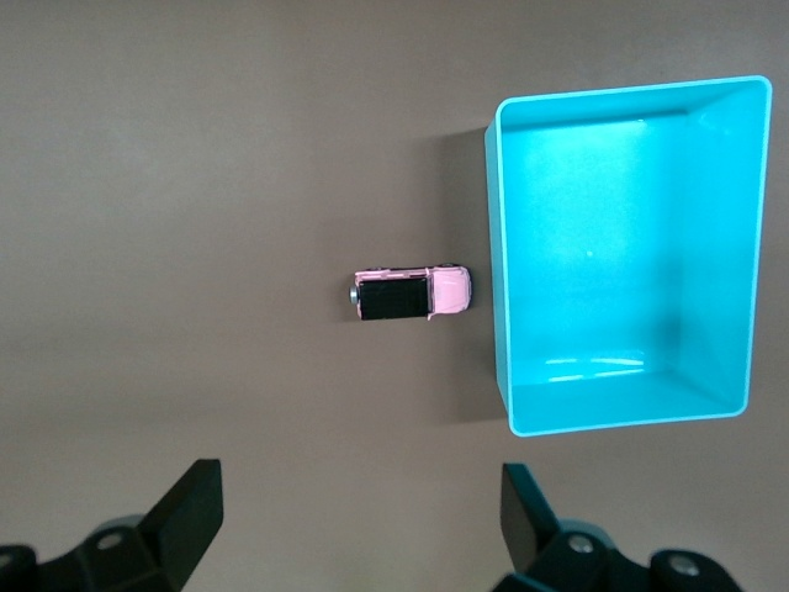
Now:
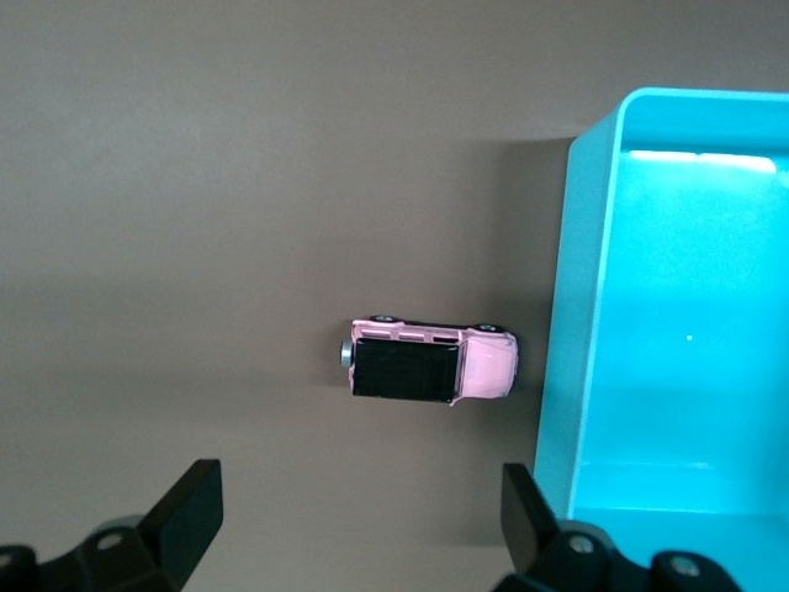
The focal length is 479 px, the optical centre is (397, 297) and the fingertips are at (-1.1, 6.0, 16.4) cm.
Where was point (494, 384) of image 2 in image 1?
[456, 302]
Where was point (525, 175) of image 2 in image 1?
[458, 157]
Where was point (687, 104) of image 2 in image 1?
[541, 104]
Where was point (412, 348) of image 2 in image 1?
[396, 283]
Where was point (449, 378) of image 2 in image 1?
[423, 300]
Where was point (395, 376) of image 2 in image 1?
[387, 303]
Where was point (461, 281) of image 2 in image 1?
[426, 236]
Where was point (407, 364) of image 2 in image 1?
[394, 294]
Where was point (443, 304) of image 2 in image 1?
[415, 253]
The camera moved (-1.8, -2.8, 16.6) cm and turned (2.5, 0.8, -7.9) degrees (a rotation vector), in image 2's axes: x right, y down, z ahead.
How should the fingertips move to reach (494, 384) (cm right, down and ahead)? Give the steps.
Same point in image 1: (456, 302)
Lens distortion: small
With the camera's turn undone = (456, 302) rotated by (-2.5, -0.8, 7.9) degrees = (447, 330)
Shift in y = 330 - 384 = -54 px
Pixels from centre = 330 - 297 = 33 px
Depth = (focal length · move down - pixels from centre · move ahead) / shift = (479 · (-2.8) - 33 · 16.6) / (-54) = (-1341.2 - 547.8) / (-54) = -1889 / (-54) = 35.0 cm
Right of the camera = (x - centre x) · depth / focal length = (494 - 397) · 35.0 / 479 = 7.1 cm
Down from the camera = (y - centre y) · depth / focal length = (384 - 297) · 35.0 / 479 = 6.4 cm
From the fingertips = (right, down, depth) - fingertips = (7.1, 6.4, 35.0) - (-1.1, 6.0, 16.4) = (8.2, 0.4, 18.6) cm
Between the fingers? no
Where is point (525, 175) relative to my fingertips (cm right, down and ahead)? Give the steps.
Same point in image 1: (458, 157)
Lens distortion: small
With the camera's turn undone = (458, 157) rotated by (-2.5, -0.8, 7.9) degrees = (468, 189)
Shift in x = 468 - 525 = -57 px
Pixels from centre = 468 - 397 = 71 px
Depth = (focal length · move right - pixels from centre · move ahead) / shift = (479 · (-1.8) - 71 · 16.6) / (-57) = (-862.2 - 1178.6) / (-57) = -2040.8 / (-57) = 35.8 cm
Right of the camera = (x - centre x) · depth / focal length = (525 - 397) · 35.8 / 479 = 9.6 cm
Down from the camera = (y - centre y) · depth / focal length = (175 - 297) · 35.8 / 479 = -9.1 cm
From the fingertips = (right, down, depth) - fingertips = (9.6, -9.1, 35.8) - (-1.1, 6.0, 16.4) = (10.7, -15.1, 19.4) cm
Between the fingers? no
